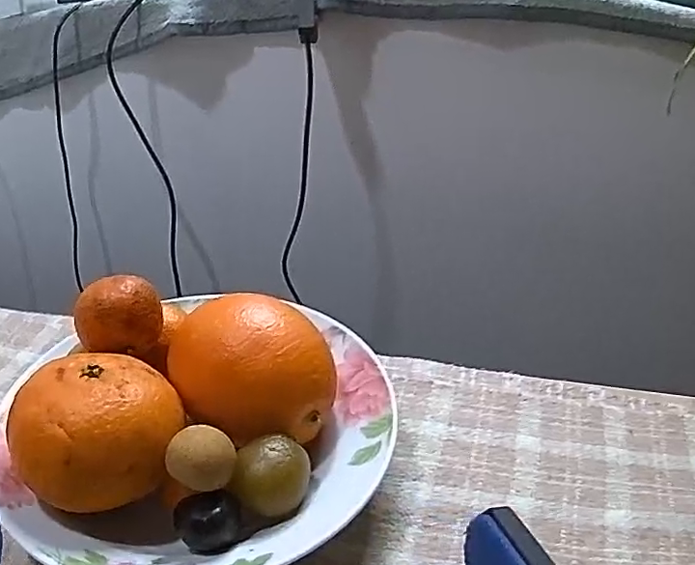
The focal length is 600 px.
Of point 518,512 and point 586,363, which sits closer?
point 518,512

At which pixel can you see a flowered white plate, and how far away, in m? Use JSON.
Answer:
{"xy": [351, 449], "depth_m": 0.233}

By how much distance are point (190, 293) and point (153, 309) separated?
0.32m

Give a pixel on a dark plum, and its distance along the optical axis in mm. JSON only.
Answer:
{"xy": [211, 522], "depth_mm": 189}

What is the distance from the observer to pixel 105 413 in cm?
19.1

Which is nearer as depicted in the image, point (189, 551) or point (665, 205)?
point (189, 551)

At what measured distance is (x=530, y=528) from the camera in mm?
224

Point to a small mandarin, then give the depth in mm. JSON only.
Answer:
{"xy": [120, 314], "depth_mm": 235}

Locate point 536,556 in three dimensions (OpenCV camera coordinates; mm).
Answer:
(34, 45, 90)

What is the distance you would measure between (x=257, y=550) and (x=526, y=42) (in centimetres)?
36.2

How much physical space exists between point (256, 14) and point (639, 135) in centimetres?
29.3

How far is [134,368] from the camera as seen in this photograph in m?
0.22

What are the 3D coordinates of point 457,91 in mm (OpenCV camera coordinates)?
(83, -139, 413)

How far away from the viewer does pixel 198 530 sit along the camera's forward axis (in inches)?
7.37

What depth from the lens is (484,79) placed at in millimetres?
404

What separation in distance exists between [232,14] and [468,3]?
0.17 m

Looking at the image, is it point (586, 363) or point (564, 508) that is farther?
point (586, 363)

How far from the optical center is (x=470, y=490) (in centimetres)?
24.3

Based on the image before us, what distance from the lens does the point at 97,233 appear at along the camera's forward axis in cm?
54.6

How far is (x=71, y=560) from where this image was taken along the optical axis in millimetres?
171
